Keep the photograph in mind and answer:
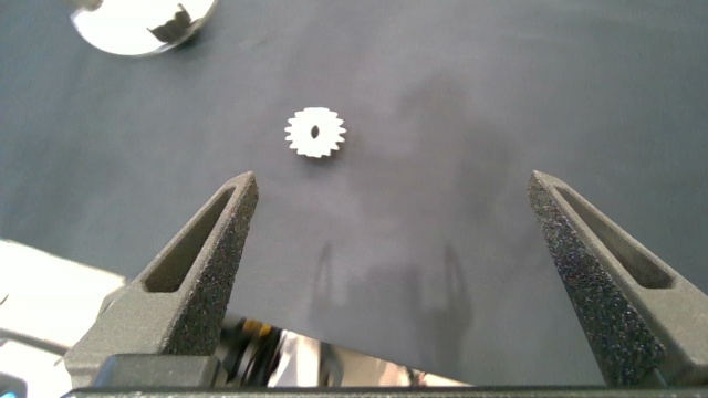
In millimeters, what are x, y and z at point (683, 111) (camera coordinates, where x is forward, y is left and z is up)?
(301, -273, 75)

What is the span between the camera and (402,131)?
1.025 ft

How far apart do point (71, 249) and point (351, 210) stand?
24.9 centimetres

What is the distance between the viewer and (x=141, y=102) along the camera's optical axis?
13.00 inches

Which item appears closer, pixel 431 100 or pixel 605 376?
pixel 605 376

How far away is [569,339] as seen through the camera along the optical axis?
0.280 meters

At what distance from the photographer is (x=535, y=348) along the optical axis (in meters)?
0.280

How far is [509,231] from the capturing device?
29.5cm

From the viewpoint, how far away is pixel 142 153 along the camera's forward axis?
323 mm

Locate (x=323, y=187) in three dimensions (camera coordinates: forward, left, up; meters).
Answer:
(0.309, 0.030, 0.010)

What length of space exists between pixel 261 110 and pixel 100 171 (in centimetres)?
15.7

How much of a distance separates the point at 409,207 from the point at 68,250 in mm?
301

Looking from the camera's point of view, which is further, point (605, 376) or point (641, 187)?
point (641, 187)

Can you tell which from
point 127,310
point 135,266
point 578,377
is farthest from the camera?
point 135,266

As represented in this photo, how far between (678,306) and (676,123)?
31.6 cm

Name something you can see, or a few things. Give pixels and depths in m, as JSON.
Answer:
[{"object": "smaller gear", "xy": [316, 132], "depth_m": 0.297}]

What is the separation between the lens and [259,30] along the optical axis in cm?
33.3

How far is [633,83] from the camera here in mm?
307
